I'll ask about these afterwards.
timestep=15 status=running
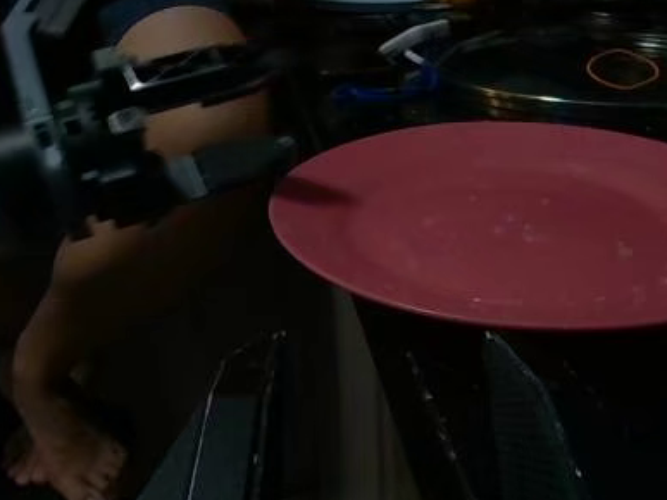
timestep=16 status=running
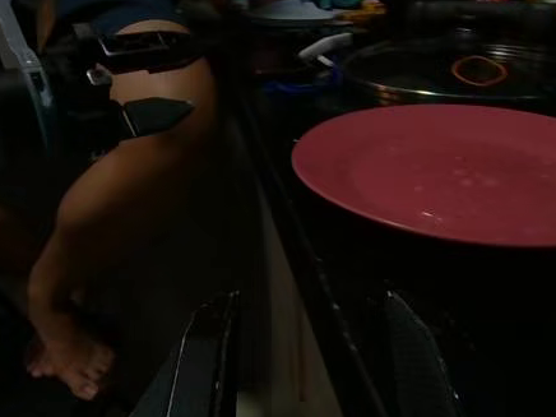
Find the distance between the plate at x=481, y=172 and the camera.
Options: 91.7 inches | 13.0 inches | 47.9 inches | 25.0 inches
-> 13.0 inches
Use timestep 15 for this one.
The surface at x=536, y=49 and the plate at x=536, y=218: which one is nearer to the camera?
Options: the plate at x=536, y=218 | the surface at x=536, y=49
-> the plate at x=536, y=218
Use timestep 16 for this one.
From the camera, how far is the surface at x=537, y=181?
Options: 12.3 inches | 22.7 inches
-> 12.3 inches
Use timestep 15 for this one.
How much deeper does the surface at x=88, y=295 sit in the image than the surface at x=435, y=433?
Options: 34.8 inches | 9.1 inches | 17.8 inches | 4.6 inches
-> 17.8 inches
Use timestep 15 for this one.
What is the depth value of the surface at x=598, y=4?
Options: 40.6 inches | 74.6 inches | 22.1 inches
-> 22.1 inches
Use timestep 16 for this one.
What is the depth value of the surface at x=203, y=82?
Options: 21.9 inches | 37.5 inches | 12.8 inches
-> 21.9 inches
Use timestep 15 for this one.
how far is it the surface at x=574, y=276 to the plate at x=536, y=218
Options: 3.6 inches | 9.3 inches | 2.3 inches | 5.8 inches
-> 2.3 inches
